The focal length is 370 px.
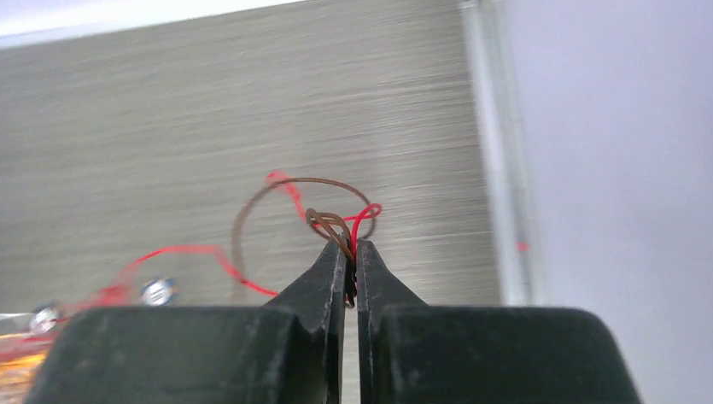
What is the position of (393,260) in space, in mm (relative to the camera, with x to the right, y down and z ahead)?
(39, 62, 396)

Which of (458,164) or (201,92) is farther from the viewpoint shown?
(201,92)

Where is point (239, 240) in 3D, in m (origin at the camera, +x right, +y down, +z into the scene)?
(-0.135, 0.044, 0.426)

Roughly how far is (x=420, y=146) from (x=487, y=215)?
0.106 m

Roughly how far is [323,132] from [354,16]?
0.161 metres

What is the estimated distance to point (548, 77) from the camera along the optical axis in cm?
33.7

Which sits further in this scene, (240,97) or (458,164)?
(240,97)

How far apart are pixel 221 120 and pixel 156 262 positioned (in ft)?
0.618

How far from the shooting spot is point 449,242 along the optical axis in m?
0.392

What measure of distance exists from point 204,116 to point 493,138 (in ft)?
1.158

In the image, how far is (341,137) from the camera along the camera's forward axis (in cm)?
43.5

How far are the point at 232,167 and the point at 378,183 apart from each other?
17.9cm

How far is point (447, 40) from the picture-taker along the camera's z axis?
444 millimetres

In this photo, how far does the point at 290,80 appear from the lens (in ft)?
1.517

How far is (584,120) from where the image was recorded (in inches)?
11.29

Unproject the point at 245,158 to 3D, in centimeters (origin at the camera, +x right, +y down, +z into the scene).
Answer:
(-13.4, -5.3, 44.8)

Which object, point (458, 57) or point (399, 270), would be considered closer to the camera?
point (399, 270)

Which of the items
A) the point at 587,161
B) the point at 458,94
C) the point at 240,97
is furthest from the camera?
the point at 240,97

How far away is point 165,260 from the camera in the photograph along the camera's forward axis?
43.4 centimetres

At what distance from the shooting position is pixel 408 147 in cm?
42.1

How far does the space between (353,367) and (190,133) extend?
0.341 m

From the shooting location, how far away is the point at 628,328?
0.814 feet

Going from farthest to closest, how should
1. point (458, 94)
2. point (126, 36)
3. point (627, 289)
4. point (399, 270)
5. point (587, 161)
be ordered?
point (126, 36), point (458, 94), point (399, 270), point (587, 161), point (627, 289)
